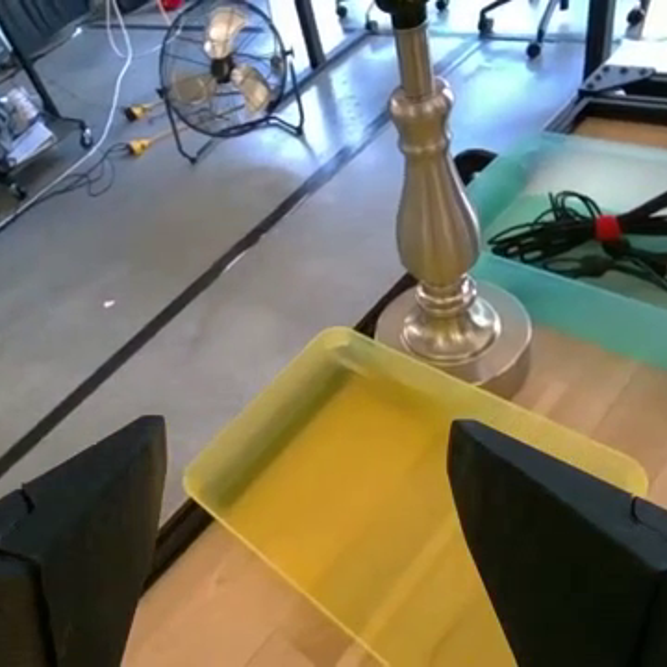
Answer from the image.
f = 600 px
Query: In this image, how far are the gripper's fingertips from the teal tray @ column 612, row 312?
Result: Estimated at 44.3 cm.
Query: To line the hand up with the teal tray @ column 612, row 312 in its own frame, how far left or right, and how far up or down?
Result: It's 26.8 cm to the right and 8.1 cm down in the gripper's frame.
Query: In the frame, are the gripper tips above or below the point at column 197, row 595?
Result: The gripper tips appear above the point at column 197, row 595 in the frame.
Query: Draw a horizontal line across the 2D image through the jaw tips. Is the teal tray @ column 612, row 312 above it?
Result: Yes.
